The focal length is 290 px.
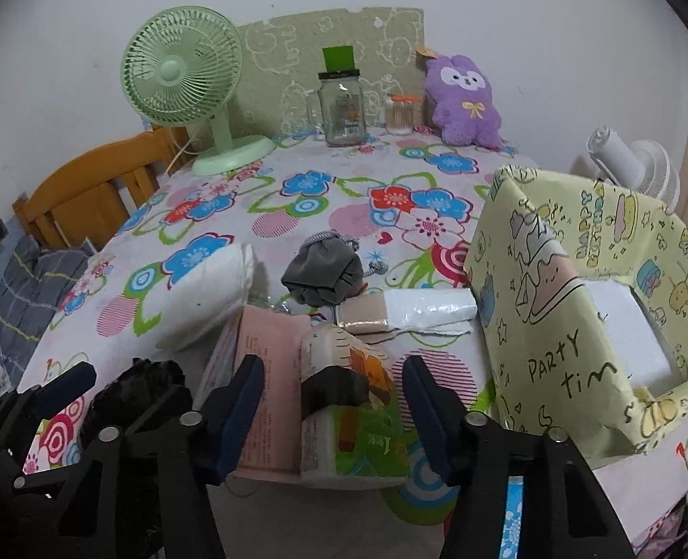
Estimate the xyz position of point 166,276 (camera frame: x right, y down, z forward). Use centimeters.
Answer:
(-18.3, -0.4, 26.3)

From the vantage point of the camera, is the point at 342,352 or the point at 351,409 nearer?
the point at 351,409

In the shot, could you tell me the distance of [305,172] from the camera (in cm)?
40.9

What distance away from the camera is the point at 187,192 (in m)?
0.424

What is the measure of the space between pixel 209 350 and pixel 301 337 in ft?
0.292

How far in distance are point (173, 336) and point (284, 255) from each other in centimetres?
12.4

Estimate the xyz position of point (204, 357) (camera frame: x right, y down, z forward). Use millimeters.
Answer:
(-101, 56, 189)

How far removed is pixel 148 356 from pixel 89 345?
3.64 inches

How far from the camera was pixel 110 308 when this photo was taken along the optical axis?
0.237m

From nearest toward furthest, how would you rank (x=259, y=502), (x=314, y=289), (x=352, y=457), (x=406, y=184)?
1. (x=352, y=457)
2. (x=259, y=502)
3. (x=314, y=289)
4. (x=406, y=184)

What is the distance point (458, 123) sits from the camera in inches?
17.15

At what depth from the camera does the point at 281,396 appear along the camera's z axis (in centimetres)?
12.3

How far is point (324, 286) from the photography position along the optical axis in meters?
0.192

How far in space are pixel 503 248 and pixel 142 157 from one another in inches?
30.98

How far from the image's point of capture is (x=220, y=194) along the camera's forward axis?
0.394m

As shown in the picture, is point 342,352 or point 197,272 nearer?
point 342,352

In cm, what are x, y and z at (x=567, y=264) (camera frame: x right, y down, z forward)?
(8.4, -0.6, 8.6)

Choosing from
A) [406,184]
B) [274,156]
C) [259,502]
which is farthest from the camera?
[274,156]

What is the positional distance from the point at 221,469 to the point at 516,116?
78.3 centimetres

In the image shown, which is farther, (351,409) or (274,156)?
(274,156)

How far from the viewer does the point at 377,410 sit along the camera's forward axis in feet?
0.391

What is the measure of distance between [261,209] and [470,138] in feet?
1.254

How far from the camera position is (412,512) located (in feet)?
0.355
